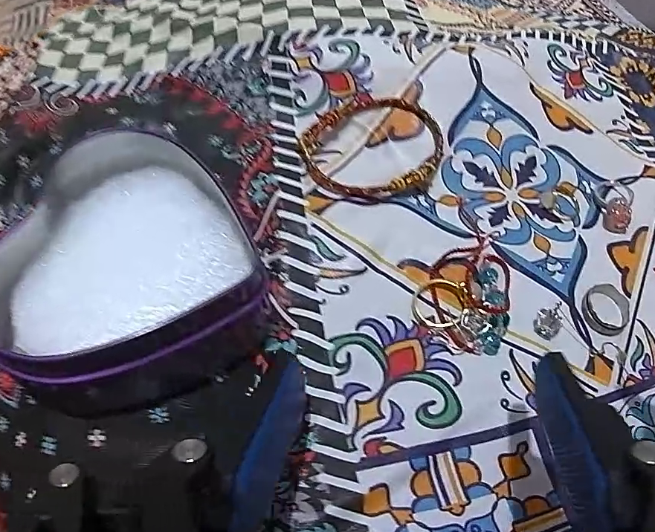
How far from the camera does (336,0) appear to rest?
0.813ft

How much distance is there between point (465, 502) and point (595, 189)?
16.6 centimetres

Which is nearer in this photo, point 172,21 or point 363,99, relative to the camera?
point 363,99

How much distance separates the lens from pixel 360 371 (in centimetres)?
14.7

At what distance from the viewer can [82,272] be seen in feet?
0.464

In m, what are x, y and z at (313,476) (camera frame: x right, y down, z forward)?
(-0.006, 0.061, 0.125)

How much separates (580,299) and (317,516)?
13.0 cm

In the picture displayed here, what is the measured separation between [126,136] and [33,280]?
6.7cm

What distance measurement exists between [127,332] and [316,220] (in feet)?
0.285

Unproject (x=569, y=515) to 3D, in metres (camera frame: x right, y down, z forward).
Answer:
(0.070, 0.079, 0.112)

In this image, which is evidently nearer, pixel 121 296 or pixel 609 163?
pixel 121 296

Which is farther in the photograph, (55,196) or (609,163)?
(609,163)

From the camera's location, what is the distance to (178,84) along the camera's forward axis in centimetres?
22.6

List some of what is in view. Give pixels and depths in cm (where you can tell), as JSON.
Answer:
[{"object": "silver band", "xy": [606, 308]}, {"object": "purple heart-shaped box", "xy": [121, 273], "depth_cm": 14.1}, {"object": "pink-stone ring", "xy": [617, 206]}, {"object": "gold-red bangle", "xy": [372, 148]}]

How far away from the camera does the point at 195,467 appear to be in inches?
2.92

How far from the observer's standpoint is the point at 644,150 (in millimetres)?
210

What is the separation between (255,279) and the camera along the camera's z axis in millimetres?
132

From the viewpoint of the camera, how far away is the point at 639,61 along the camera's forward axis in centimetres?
23.3
